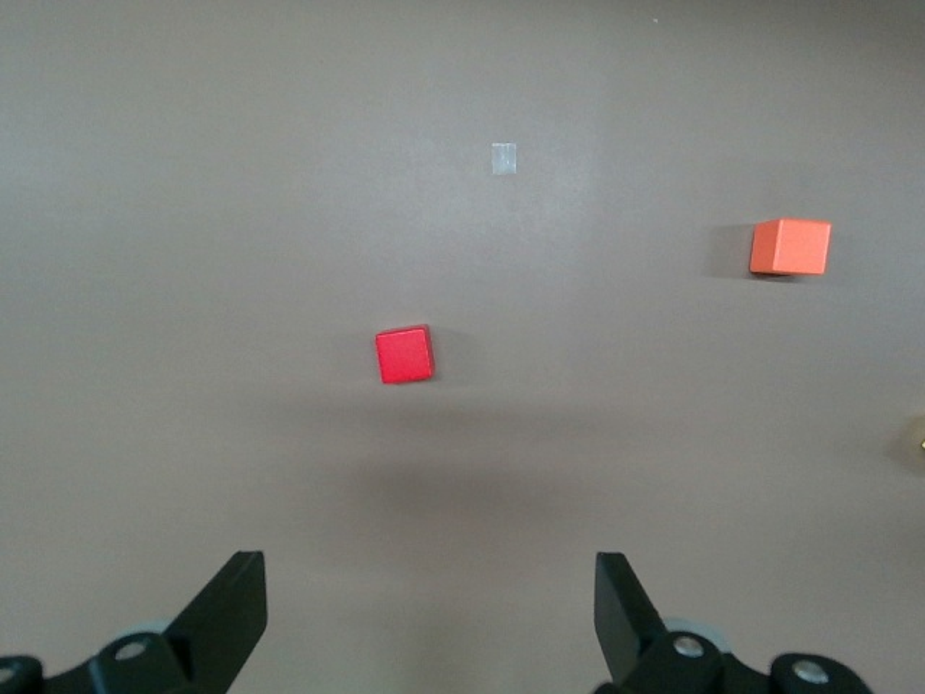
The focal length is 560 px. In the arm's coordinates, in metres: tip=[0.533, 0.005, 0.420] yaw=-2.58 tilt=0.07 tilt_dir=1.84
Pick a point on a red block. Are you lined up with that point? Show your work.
Red block: at (406, 354)
Going straight down, the gripper lands at: (465, 349)
Gap right in the image ≈ -0.056 m
Gap up in the image ≈ 0.003 m
Image right, in the arm's axes = (cos(yaw), sin(yaw)) = (cos(-2.58), sin(-2.58)) = (-0.846, -0.533)
Image up, in the arm's axes = (-sin(yaw), cos(yaw)) = (0.533, -0.846)
Move = gap right · image right + gap up · image up = -0.056 · (-0.846, -0.533) + 0.003 · (0.533, -0.846) = (0.049, 0.027) m
Target = tip + move = (0.533, 0.005) + (0.049, 0.027) = (0.582, 0.032) m
Distance to move = √(0.049² + 0.027²) = 0.056 m
Lined up (within 0.02 m)? 0.056 ≥ 0.02, so no
